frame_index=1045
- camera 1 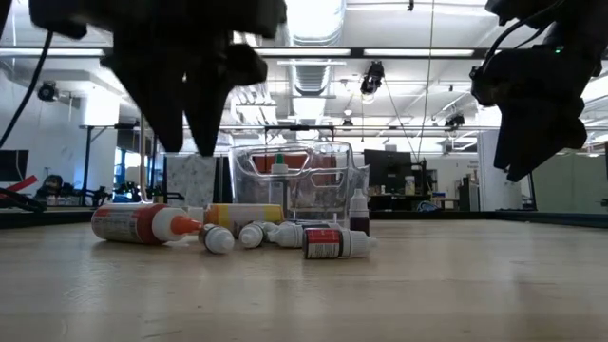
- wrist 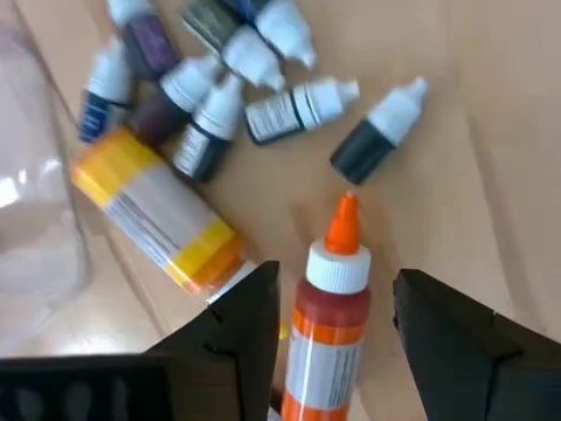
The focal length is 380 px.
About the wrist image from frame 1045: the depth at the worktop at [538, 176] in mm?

about 152 mm

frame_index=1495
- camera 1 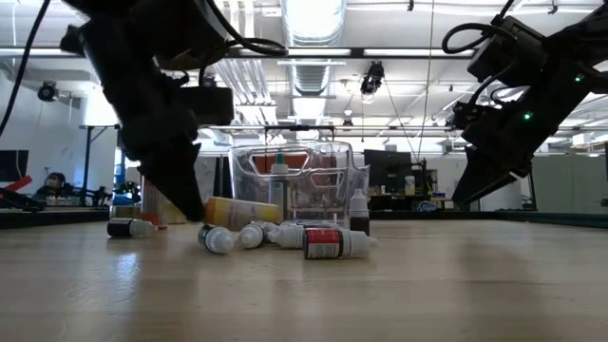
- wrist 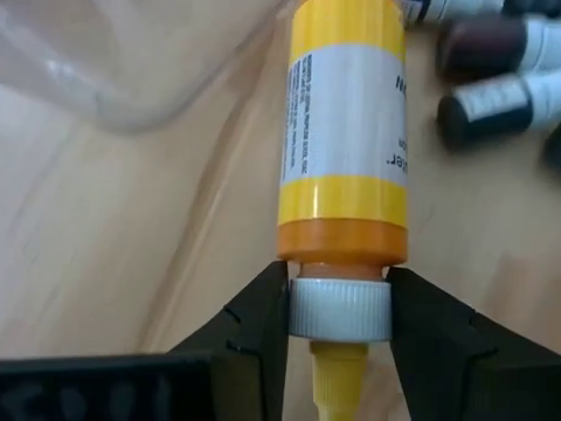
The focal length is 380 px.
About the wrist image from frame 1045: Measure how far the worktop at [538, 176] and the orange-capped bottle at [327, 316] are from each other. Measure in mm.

about 107 mm

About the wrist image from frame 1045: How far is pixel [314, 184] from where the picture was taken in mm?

about 176 mm

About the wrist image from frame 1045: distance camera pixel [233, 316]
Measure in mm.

about 72 mm

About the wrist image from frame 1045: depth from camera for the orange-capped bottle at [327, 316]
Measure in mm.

about 150 mm

